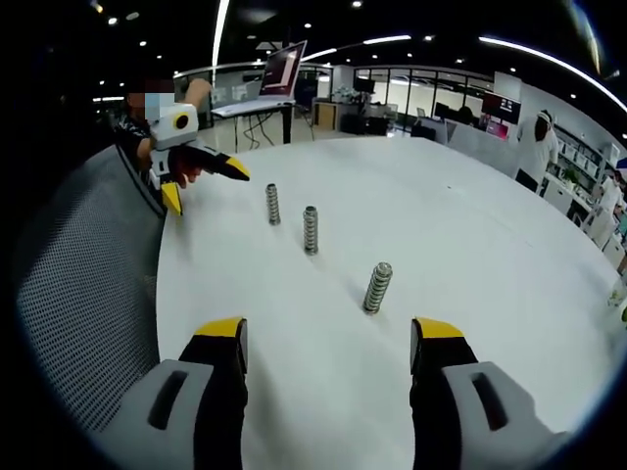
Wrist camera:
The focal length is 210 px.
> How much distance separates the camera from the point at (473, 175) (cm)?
about 57.2 centimeters
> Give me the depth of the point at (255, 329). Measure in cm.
about 16.4 centimeters
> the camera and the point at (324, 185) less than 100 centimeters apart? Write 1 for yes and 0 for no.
1
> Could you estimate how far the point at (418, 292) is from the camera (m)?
about 0.199 meters
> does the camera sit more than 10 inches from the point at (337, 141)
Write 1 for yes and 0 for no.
1
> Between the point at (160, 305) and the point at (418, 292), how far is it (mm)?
about 286 millimeters
